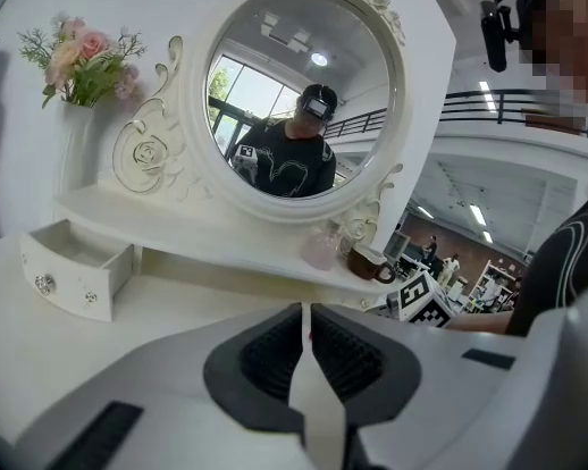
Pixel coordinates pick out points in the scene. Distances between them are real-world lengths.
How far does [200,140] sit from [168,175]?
9.3 cm

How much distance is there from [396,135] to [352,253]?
1.123 feet

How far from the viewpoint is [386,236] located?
1.792ft

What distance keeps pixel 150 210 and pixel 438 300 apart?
1.643ft

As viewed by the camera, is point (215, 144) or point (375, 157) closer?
point (215, 144)

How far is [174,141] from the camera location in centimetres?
25.6

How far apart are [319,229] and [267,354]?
331mm

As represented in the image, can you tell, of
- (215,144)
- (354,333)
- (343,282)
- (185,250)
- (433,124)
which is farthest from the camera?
(433,124)

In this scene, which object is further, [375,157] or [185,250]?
[375,157]

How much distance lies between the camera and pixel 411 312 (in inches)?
7.83

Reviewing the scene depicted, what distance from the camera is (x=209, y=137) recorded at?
26.8 centimetres

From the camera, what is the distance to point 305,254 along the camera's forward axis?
1.285 ft

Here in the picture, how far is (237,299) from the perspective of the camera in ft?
1.042

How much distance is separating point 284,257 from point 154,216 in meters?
0.269

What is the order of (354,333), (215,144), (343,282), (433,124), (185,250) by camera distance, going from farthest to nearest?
(433,124)
(343,282)
(215,144)
(185,250)
(354,333)

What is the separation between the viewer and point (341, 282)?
36.8 centimetres

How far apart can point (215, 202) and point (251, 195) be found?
0.075 m

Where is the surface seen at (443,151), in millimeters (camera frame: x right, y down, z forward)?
(2226, -1204, 1842)

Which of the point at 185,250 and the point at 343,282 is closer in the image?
the point at 185,250

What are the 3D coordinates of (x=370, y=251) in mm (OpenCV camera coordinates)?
(197, 45, 418)

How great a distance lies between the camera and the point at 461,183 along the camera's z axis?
252.1cm

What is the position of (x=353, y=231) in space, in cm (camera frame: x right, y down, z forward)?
(16.0, -0.9, 44.4)

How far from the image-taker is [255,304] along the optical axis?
0.325 m
